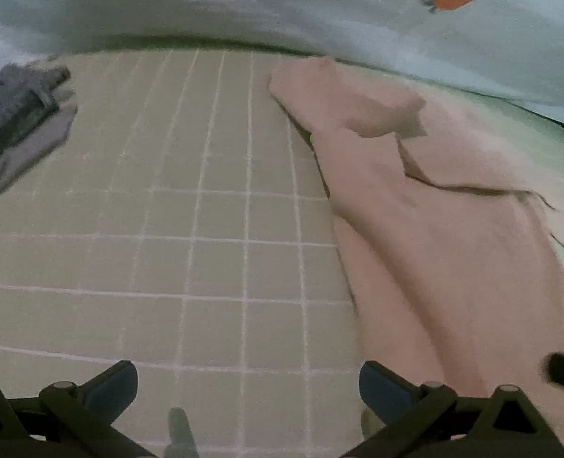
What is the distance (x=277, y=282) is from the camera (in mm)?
230

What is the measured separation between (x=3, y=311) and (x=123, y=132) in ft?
0.665

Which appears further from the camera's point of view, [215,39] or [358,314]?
[215,39]

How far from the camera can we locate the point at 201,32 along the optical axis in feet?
1.431

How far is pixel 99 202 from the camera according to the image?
0.254 metres

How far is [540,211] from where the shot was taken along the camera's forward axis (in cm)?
34.5

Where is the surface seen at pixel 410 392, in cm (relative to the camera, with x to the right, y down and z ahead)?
(4.1, 4.9, 9.4)

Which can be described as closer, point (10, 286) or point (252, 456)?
point (252, 456)

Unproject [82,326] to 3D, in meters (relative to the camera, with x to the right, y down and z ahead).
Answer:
(-0.126, 0.059, 0.190)

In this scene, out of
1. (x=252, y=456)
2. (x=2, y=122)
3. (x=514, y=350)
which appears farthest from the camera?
(x=2, y=122)

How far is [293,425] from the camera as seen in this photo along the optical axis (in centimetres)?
17.3

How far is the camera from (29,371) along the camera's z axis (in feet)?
0.536

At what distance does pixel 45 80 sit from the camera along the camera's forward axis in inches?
13.91

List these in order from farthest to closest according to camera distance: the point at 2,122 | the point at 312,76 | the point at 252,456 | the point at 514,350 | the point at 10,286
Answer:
the point at 312,76
the point at 2,122
the point at 514,350
the point at 10,286
the point at 252,456

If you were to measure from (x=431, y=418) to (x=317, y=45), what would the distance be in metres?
0.496

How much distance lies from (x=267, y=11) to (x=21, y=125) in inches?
13.30

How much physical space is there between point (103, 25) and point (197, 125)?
11.15 inches

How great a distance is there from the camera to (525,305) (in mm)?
251

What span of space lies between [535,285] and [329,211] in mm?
216

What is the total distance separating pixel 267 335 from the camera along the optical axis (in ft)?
0.674

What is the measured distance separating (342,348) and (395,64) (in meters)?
0.446

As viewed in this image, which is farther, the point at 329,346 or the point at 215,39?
the point at 215,39

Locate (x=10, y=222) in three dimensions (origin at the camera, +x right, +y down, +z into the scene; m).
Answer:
(-0.226, -0.015, 0.231)
